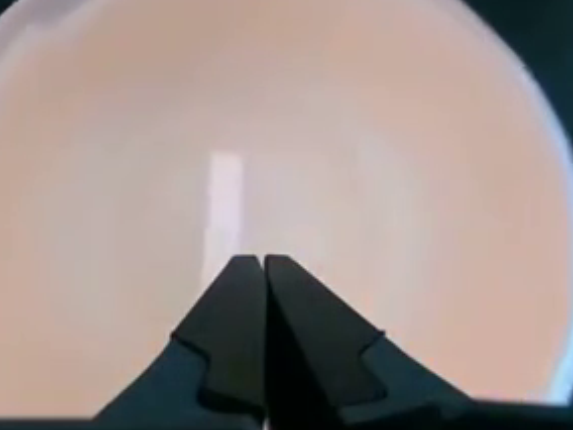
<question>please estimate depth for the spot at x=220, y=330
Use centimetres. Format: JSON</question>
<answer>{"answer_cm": 8}</answer>
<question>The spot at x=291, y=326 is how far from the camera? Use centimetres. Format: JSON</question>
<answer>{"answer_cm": 8}</answer>
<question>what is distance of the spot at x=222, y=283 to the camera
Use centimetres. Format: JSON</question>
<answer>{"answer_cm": 9}</answer>
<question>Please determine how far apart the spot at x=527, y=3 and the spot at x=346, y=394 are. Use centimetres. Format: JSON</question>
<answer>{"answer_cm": 27}</answer>
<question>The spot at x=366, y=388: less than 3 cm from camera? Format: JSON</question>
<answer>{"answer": false}</answer>
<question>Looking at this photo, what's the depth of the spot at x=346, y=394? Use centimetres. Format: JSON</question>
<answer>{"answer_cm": 6}</answer>
